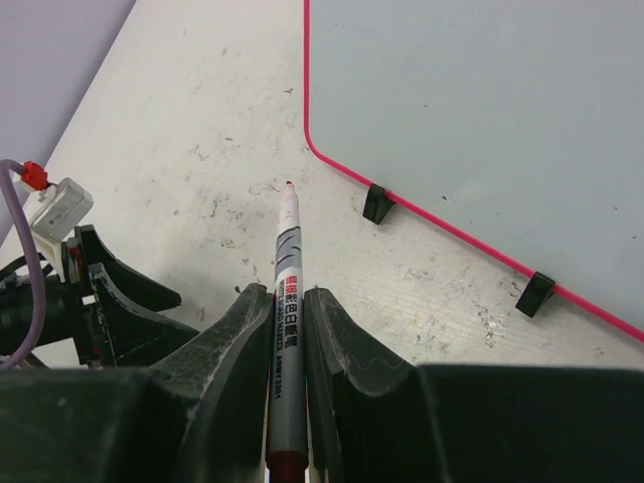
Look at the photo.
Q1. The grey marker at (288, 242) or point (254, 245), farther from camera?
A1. point (254, 245)

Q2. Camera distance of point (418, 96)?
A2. 309 mm

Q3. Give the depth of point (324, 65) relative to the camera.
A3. 366 mm

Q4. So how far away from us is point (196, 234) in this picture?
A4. 491 mm

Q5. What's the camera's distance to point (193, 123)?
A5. 568 mm

